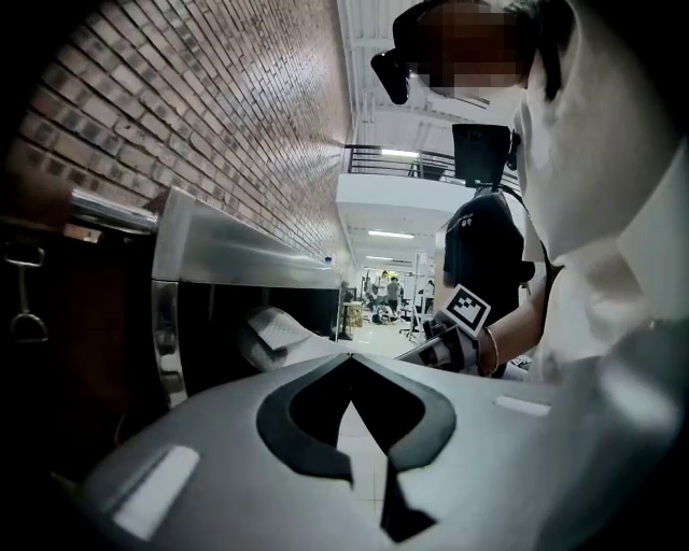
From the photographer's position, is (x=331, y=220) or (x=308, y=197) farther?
(x=331, y=220)

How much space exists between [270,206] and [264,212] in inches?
3.15

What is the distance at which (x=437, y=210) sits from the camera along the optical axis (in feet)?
7.916

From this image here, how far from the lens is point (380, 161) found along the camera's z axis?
2808 millimetres

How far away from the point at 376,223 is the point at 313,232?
2.045m

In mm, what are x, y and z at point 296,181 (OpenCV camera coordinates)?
(-408, -775, 1204)

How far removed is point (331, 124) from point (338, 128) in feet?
1.663

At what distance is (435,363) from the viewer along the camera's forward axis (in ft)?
0.531

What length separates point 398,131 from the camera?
351.5 cm

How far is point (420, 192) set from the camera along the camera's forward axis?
8.031 ft

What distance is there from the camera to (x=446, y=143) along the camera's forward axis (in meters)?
3.562

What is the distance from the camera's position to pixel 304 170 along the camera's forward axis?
4.250 feet

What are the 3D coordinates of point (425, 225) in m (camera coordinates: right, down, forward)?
(1.644, -1.027, 3.089)

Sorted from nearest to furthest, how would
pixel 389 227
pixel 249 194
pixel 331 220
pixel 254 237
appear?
pixel 254 237 → pixel 249 194 → pixel 331 220 → pixel 389 227

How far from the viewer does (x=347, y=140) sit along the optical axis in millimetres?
2848

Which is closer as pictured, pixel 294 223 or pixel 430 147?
pixel 294 223

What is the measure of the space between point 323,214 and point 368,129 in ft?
11.697

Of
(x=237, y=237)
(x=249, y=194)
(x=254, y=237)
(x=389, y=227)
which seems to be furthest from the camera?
(x=389, y=227)

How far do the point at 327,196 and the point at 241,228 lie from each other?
2.209 metres

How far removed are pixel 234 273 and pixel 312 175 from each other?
5.538ft

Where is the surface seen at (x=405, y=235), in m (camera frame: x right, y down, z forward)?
(1.447, -0.978, 3.788)

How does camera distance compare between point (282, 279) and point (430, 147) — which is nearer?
point (282, 279)

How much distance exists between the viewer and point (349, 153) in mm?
2811
